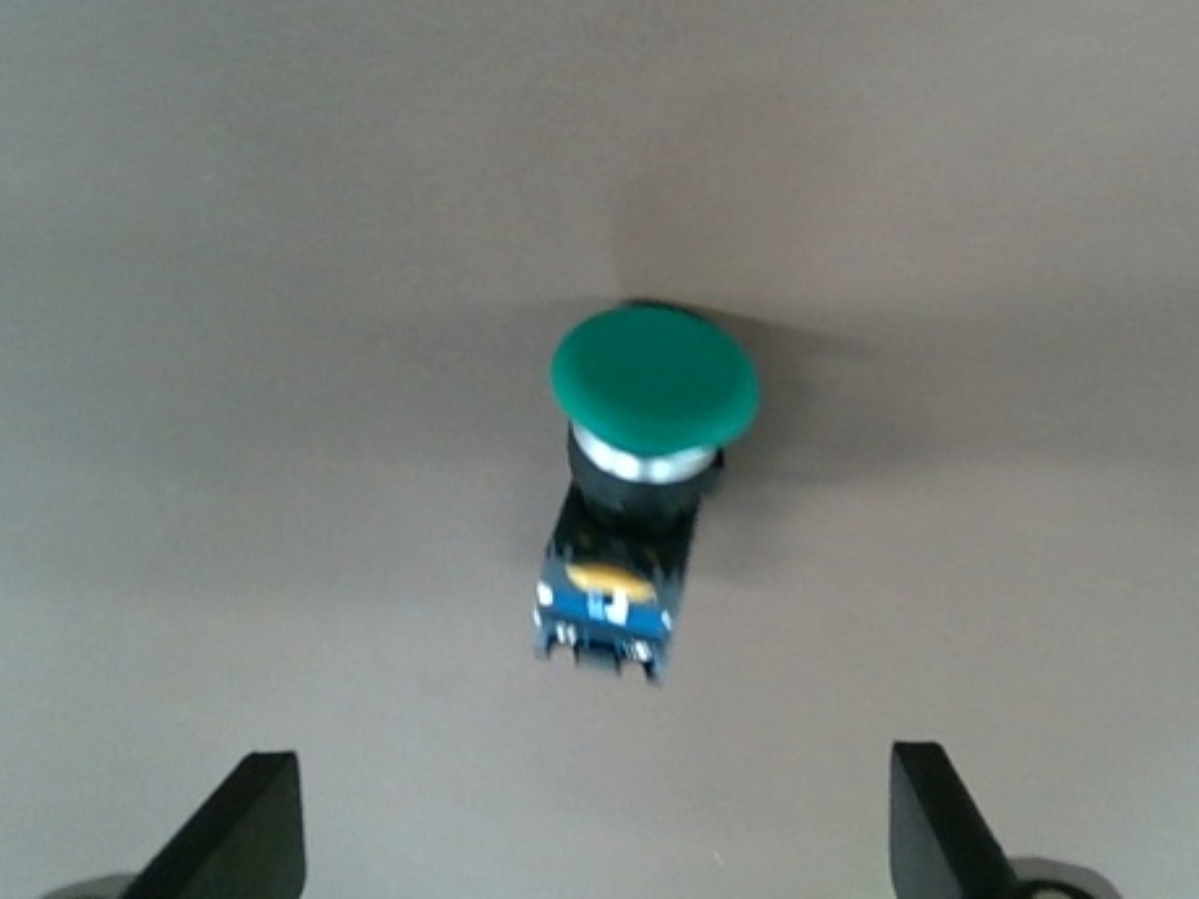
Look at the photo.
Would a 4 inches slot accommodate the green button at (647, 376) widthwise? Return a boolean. true
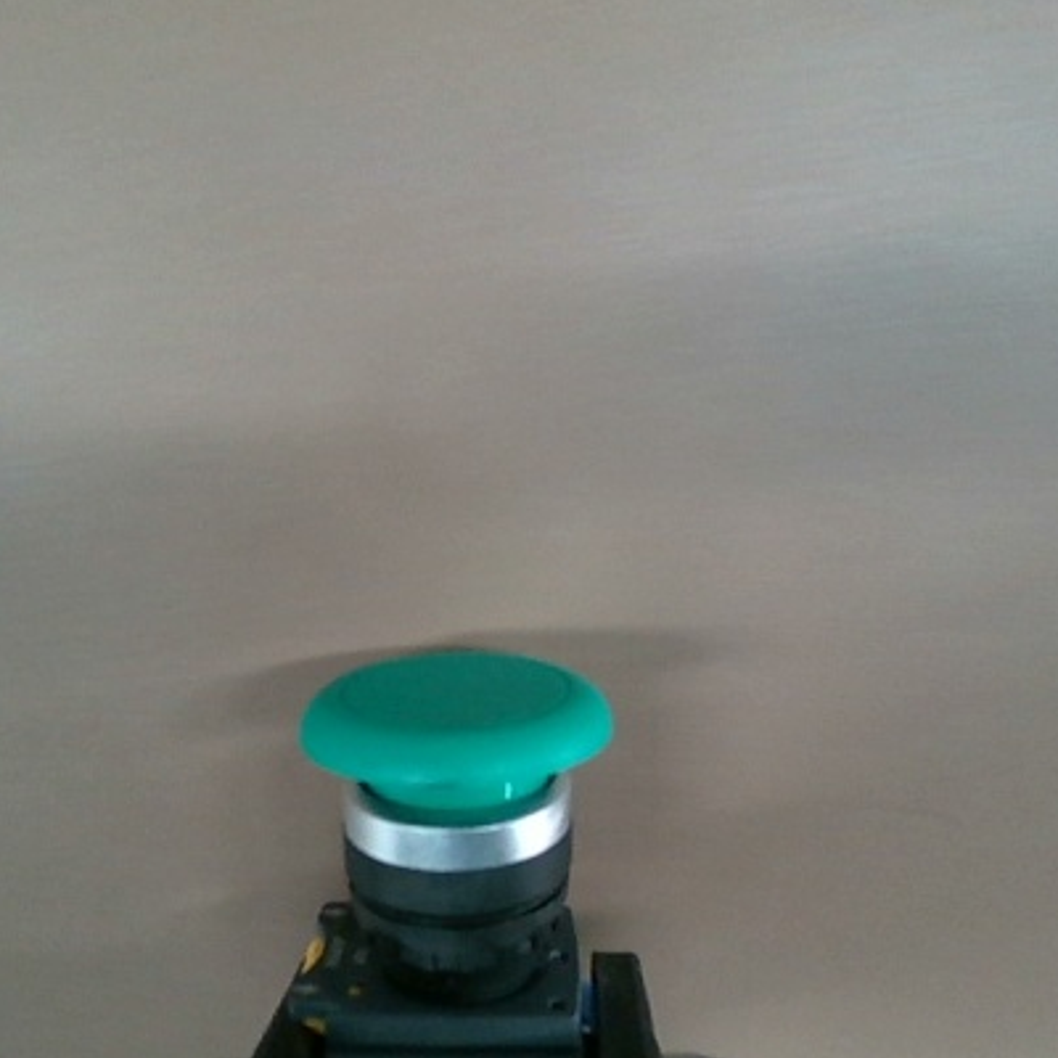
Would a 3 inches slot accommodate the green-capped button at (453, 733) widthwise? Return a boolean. true
